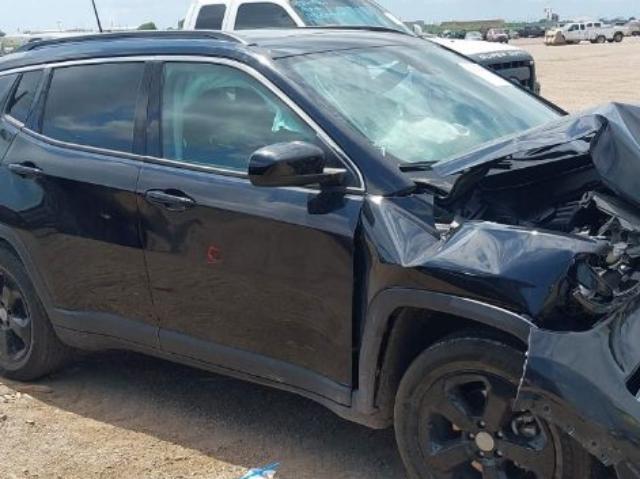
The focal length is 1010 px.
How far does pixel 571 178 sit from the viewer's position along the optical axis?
12.2ft

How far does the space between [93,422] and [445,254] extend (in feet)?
7.85

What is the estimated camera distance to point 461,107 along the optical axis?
471 cm

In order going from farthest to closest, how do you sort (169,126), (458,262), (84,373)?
(84,373) > (169,126) > (458,262)

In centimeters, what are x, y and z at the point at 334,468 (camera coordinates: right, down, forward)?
(7, 102, 446)

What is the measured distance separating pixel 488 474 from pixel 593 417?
0.60 m

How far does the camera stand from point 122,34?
17.3 ft

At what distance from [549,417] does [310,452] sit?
1608 mm

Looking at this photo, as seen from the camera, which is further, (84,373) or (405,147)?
(84,373)

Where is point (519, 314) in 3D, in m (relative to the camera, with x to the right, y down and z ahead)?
(0.68, 0.25, 3.42)

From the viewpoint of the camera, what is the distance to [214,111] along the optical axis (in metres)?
4.63

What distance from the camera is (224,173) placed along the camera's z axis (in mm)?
4462

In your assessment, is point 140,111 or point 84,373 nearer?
point 140,111

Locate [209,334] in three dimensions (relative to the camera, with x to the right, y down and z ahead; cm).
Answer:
(-50, 43, 460)

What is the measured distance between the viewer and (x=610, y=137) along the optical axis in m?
3.62

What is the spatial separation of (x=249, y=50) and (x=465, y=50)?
838 centimetres

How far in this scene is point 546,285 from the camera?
3345mm

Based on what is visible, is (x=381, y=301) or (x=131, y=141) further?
(x=131, y=141)

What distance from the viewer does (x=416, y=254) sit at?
374 centimetres

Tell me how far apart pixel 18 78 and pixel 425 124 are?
2.45 m

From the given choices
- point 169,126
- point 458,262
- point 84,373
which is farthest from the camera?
point 84,373

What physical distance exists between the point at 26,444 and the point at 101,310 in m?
0.75

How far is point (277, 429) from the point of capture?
492cm
